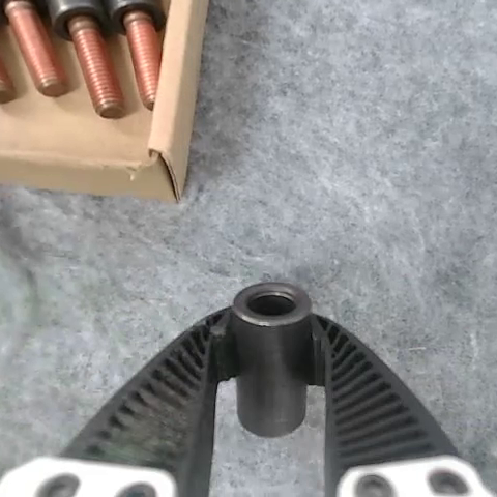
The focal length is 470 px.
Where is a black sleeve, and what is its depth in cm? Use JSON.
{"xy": [269, 362], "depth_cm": 11.5}
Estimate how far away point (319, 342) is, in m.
0.118
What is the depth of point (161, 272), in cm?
15.2
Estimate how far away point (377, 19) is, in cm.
19.0
